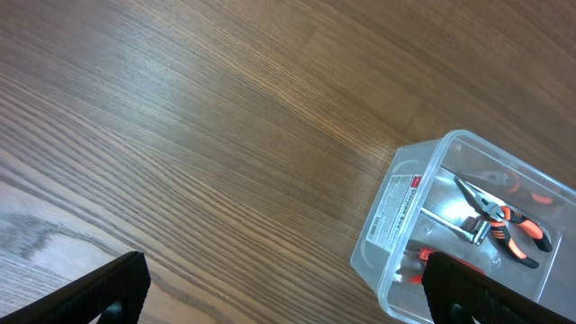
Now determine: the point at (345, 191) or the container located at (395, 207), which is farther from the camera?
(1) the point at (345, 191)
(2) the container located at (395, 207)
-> 1
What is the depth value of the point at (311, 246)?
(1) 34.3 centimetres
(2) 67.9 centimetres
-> 1
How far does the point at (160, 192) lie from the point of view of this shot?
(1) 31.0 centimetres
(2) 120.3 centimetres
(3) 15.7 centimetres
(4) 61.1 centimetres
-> 1
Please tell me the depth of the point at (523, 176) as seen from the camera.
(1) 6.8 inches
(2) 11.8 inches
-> 2
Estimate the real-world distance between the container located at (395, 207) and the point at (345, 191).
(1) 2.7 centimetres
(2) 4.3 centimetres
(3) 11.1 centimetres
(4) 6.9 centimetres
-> 4
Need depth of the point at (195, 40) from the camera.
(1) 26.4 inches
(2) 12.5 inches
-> 2
